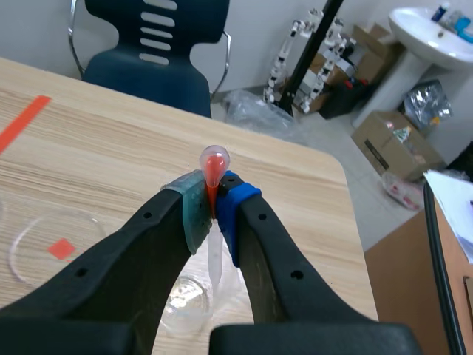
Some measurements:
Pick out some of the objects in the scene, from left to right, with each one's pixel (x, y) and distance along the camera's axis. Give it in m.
clear petri dish: [48, 244], 0.318 m
dark blue chair: [150, 60], 1.100 m
clear plastic cup: [197, 267], 0.355 m
clear plastic bag: [246, 110], 1.636 m
cardboard box: [375, 137], 1.838 m
cardboard box: [378, 57], 1.872 m
clear plastic bag: [410, 195], 1.701 m
white sink: [414, 28], 1.598 m
clear plastic bag: [427, 105], 1.838 m
white paper sheet: [454, 197], 0.675 m

